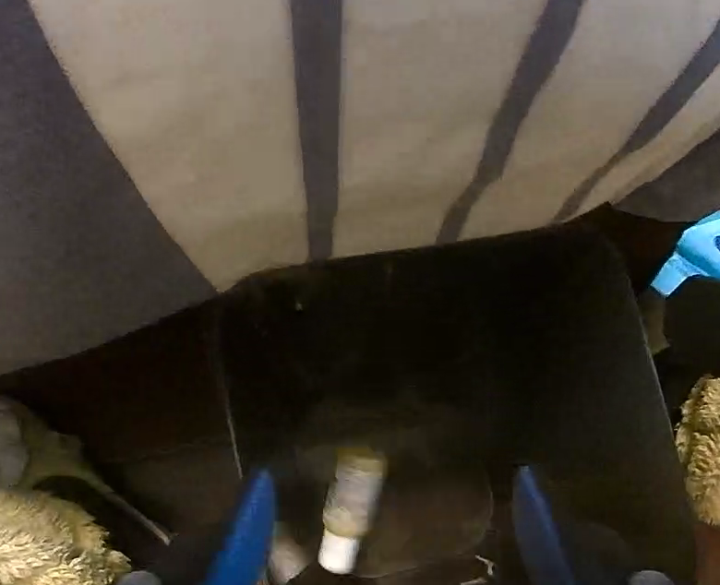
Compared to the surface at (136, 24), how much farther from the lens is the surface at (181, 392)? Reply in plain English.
Just about 34.0 cm.
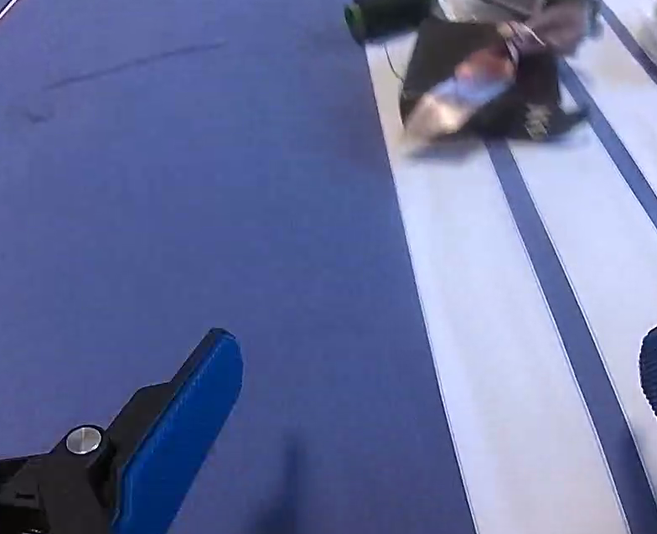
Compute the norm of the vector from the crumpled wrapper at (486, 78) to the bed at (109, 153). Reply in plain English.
Somewhere around 19.6 cm.
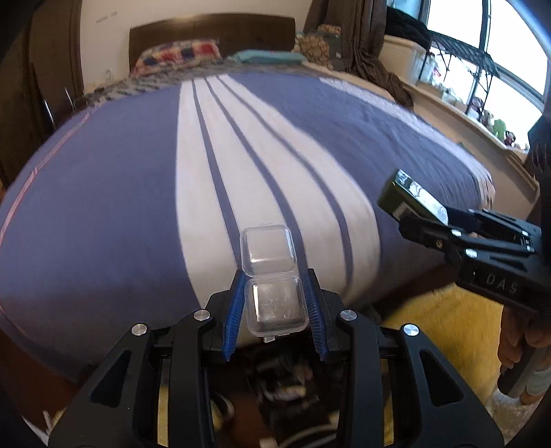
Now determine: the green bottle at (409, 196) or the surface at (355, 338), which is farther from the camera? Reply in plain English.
The green bottle at (409, 196) is more distant.
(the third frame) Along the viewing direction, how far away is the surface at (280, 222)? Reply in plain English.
It's roughly 19.0 cm from the lens.
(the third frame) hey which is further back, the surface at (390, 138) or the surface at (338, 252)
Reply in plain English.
the surface at (390, 138)
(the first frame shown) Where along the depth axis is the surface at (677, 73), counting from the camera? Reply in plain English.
About 13.5 cm from the camera.
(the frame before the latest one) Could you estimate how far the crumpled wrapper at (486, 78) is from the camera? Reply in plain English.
Maybe 20.8 cm.
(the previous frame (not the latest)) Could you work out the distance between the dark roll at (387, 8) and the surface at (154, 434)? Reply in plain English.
They're about 25.7 cm apart.
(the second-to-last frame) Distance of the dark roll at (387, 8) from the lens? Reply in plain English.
Maybe 26.4 cm.
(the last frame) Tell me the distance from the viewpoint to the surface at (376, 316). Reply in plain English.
It's 53.3 cm away.
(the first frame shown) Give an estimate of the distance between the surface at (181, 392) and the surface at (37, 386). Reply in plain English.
Roughly 13.4 cm.
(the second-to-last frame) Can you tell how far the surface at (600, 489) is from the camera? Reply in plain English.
Maybe 12.7 cm.
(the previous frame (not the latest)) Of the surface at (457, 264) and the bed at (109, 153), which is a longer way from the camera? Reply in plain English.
It's the bed at (109, 153).
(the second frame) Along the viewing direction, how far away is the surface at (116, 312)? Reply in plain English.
19.7 cm, roughly.
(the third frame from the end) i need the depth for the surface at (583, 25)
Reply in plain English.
It's roughly 11.3 cm from the lens.
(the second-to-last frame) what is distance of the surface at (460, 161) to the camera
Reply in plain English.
The camera is 21.0 cm from the surface at (460, 161).
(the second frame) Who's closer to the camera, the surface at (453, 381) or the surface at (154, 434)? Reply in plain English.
The surface at (154, 434) sits closer.
